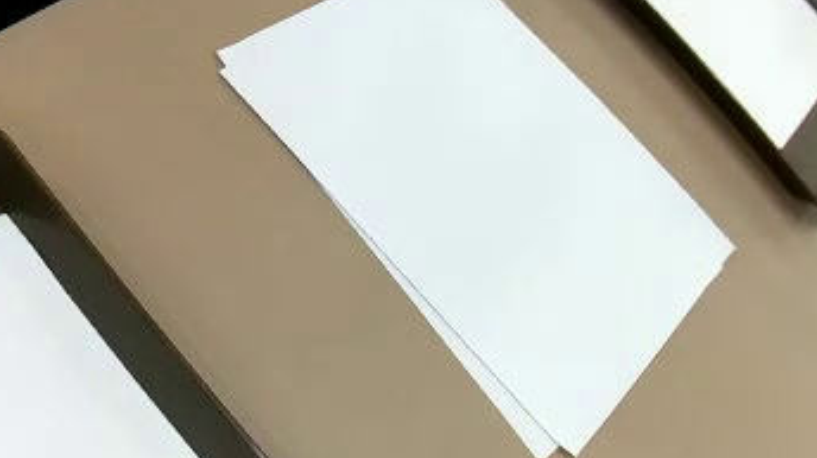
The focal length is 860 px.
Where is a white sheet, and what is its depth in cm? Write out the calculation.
Position in the image: (492, 179)
Endpoints: (325, 1), (654, 354)
Size in the image = √((654 - 325)² + (354 - 1)²) = 483 px
True size ≈ 30.0 cm
Distance from the camera = focal length · true size / size in the image = 860 · 30.0 / 483 = 53.4 cm
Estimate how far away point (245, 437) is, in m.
0.375
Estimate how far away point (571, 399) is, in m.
0.463
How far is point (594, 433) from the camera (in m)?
0.460
